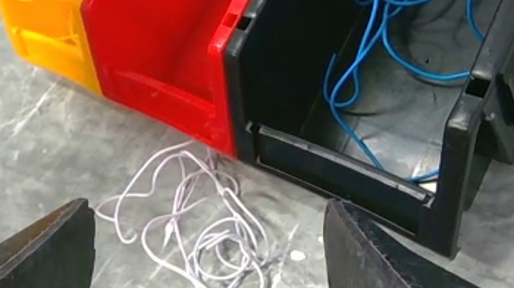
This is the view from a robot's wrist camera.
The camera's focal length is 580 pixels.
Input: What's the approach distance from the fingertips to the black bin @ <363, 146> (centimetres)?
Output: That'd be 11.0 centimetres.
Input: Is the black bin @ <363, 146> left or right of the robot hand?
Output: That's right.
